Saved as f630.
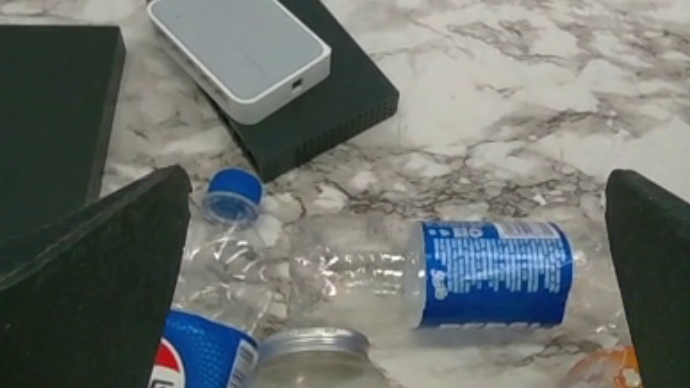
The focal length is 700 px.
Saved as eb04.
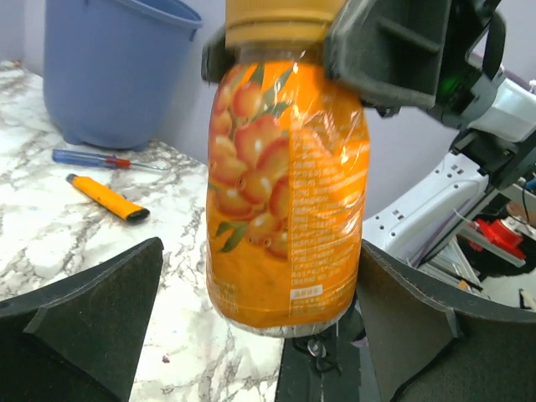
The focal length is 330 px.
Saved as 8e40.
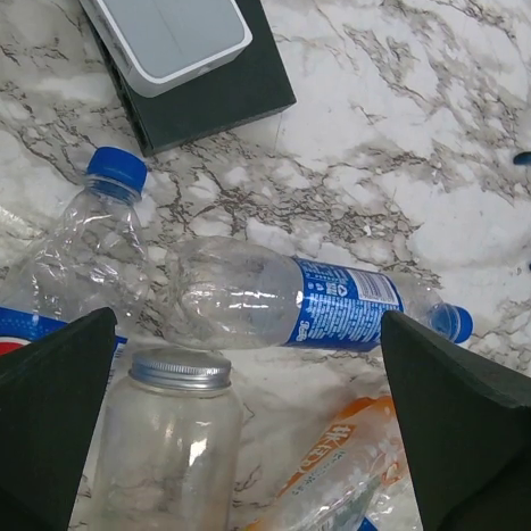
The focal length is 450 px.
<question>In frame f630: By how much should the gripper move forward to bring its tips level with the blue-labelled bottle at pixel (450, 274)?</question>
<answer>7.2 centimeters.</answer>
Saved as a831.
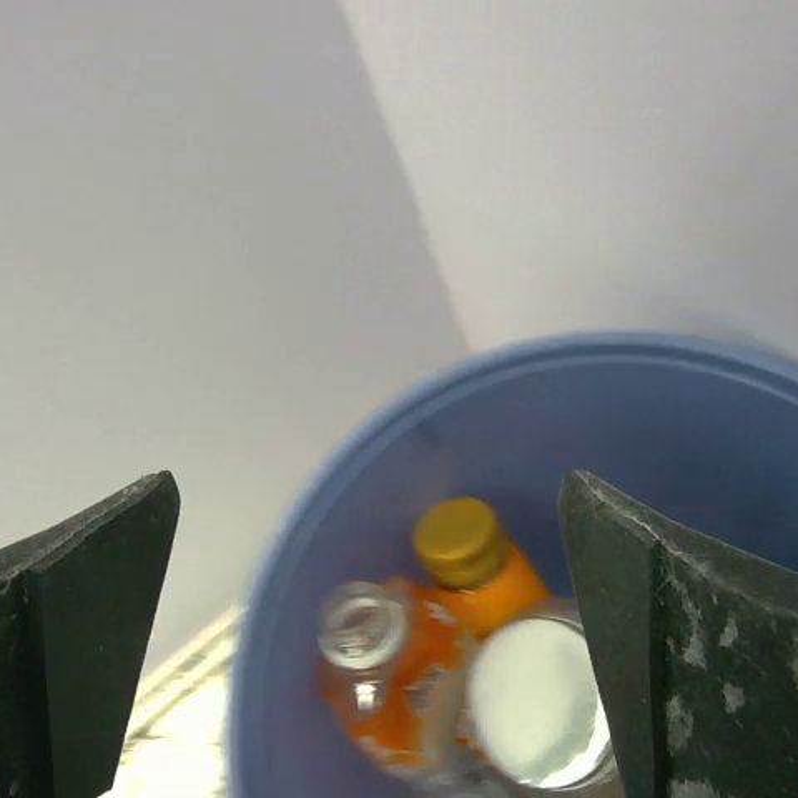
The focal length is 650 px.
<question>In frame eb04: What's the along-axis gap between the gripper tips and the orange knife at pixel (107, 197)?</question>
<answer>25.1 centimeters.</answer>
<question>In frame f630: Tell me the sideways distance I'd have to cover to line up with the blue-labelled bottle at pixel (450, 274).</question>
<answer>Right: 1.7 centimeters.</answer>
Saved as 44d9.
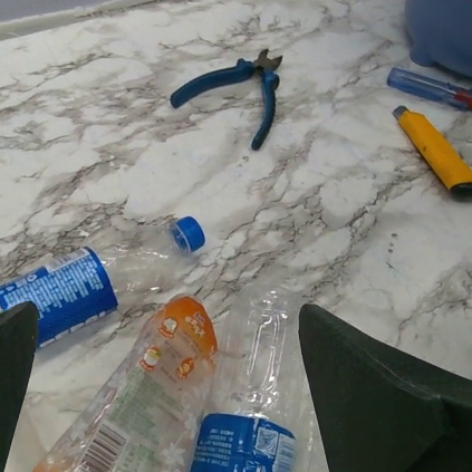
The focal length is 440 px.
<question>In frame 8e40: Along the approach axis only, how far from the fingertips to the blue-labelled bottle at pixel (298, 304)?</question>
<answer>5.8 centimeters.</answer>
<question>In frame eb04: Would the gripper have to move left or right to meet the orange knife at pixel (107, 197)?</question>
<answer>Left.</answer>
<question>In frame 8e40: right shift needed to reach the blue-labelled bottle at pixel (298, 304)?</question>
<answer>Yep.</answer>
